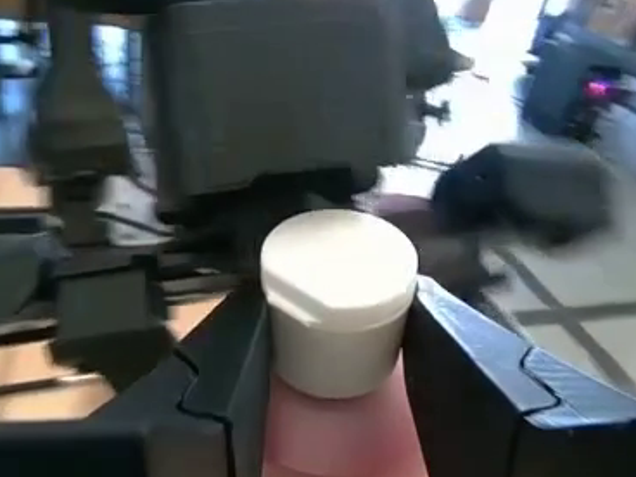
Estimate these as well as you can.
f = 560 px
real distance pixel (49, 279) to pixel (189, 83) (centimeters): 6.6
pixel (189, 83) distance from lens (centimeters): 10.6
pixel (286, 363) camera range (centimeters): 9.9
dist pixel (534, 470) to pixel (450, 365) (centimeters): 2.3
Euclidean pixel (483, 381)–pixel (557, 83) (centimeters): 362.1
